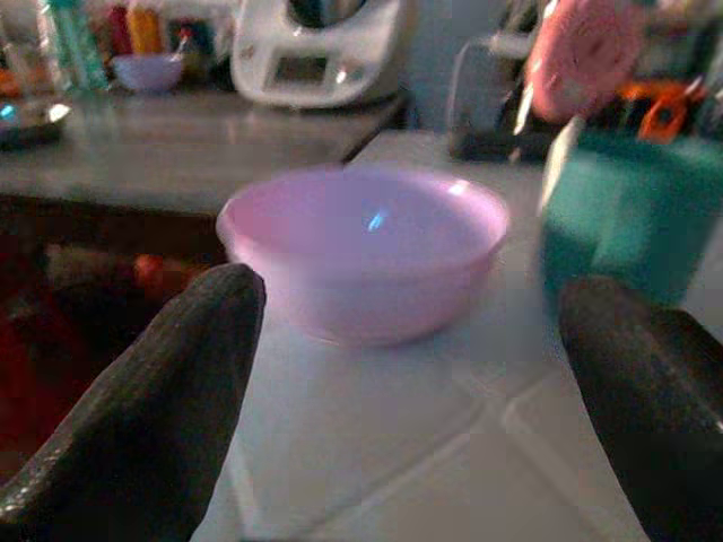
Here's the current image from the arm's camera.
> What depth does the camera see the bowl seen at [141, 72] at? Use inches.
I'd say 35.0 in.
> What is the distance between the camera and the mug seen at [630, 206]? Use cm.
About 18.9 cm.
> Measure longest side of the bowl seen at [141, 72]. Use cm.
Roughly 12.5 cm.
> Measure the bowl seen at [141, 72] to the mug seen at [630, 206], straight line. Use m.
roughly 0.947 m
